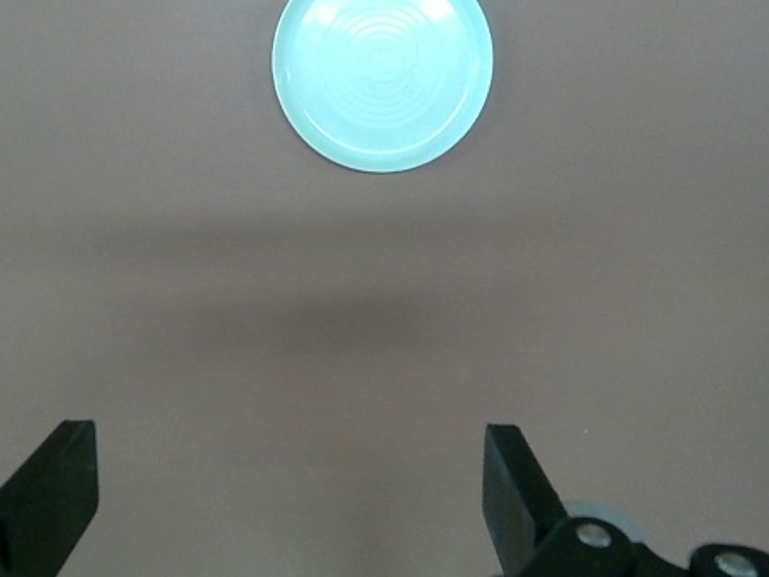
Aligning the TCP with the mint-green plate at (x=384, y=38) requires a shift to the right.
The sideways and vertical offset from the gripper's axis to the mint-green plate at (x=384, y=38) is 5 cm to the right and 16 cm up.
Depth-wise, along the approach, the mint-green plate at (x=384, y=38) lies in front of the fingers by 41 cm.
